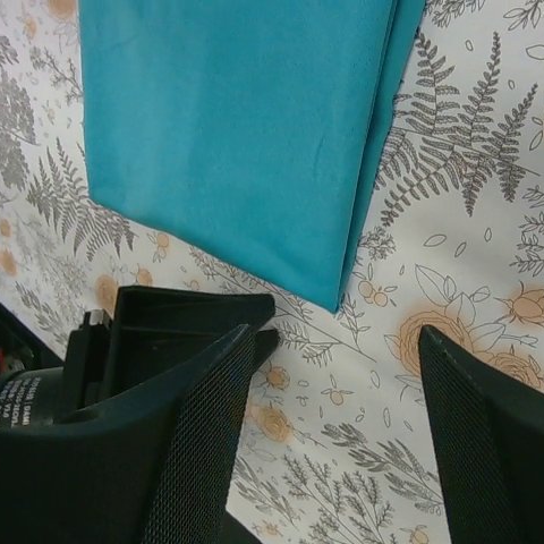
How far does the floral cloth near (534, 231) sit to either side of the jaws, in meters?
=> right 0.088
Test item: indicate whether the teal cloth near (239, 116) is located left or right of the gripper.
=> left
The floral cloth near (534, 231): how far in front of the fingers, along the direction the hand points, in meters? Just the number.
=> 0.062
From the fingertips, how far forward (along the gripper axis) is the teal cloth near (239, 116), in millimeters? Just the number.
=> 140
